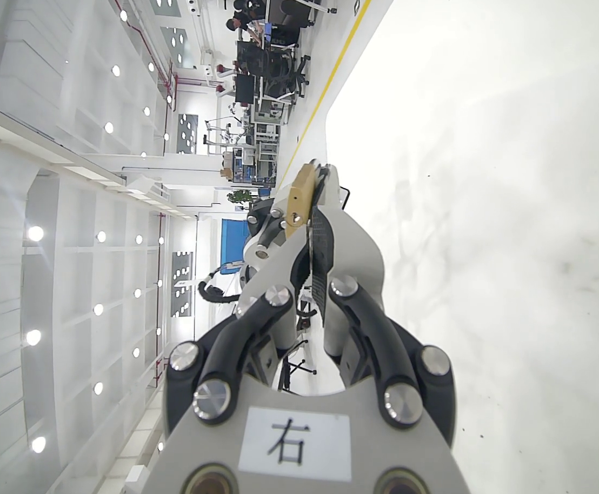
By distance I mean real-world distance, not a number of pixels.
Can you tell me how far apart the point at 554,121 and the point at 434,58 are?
0.558 ft

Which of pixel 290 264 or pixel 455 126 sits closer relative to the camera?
pixel 290 264

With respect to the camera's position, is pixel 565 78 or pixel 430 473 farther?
pixel 565 78

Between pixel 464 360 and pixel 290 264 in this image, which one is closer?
pixel 290 264

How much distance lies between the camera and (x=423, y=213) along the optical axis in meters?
0.321

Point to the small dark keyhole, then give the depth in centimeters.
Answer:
(292,218), 18.7 centimeters

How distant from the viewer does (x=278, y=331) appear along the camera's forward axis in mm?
101

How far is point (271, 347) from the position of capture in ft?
0.332

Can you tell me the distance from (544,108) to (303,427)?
0.828ft

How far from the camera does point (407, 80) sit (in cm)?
32.7

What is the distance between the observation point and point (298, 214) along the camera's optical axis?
185 millimetres

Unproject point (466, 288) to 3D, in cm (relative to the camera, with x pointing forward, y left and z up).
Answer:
(26.2, -16.6, -4.1)

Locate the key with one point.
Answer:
(307, 259)

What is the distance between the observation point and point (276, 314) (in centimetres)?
9.7

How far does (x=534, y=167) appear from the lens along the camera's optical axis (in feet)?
0.607

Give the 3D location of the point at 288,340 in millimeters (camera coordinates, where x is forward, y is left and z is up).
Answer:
(108, 5, -37)

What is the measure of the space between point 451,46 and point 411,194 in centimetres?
16.8

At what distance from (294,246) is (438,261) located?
23.5cm

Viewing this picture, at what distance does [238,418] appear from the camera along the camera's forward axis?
0.072 meters
